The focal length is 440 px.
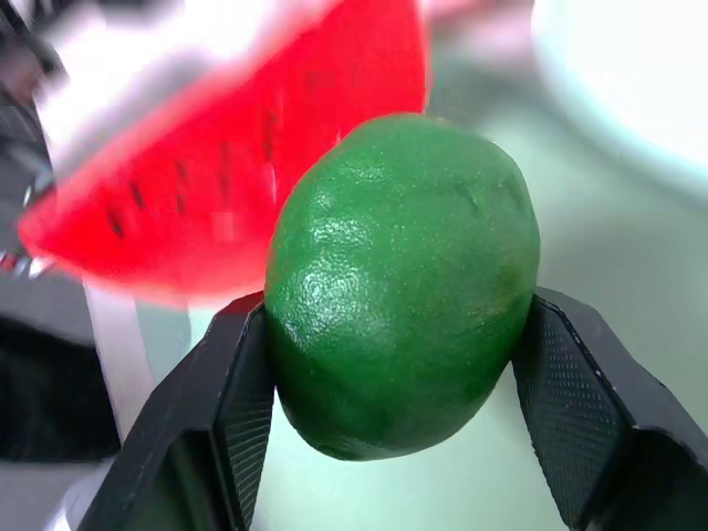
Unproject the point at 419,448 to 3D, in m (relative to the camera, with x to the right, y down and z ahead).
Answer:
(0.013, 0.033, 0.079)

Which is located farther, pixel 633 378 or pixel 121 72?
pixel 121 72

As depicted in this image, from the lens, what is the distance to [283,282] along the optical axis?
0.254 feet

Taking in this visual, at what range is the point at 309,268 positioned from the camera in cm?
7.4

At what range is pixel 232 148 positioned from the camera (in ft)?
0.478

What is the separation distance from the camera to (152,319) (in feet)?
0.690

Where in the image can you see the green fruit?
(403, 283)

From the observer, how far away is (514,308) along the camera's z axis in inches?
3.02

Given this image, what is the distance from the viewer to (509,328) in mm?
77

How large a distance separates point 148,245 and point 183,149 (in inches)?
1.41

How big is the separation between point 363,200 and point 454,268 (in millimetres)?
19

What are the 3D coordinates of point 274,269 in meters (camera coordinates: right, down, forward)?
(-0.014, 0.001, 0.081)

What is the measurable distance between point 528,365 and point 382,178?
0.150ft

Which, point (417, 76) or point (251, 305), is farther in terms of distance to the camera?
point (417, 76)

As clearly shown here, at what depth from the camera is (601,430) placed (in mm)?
62

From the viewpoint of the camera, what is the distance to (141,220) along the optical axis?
0.477 feet

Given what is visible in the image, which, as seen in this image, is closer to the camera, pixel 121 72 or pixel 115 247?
pixel 115 247
